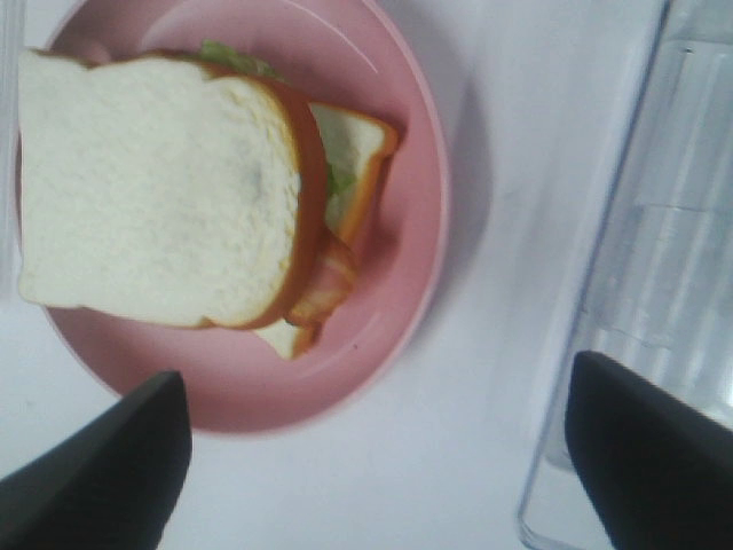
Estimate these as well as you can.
Question: What distance is the pink plate located at 339,50 from the robot's fingertips? Report lengths in metres.
Answer: Estimated at 0.16 metres.

Question: Tell me whether the bread slice located at 174,199 sits left of the fingers.
Answer: yes

Question: Tell me whether the jaws would still fall short of the bread slice located at 174,199 once pushed 0.17 metres along their axis.
Answer: no

Question: you need to point at the bread slice located at 174,199 - up or down in your camera picture?
Answer: Nudge it up.

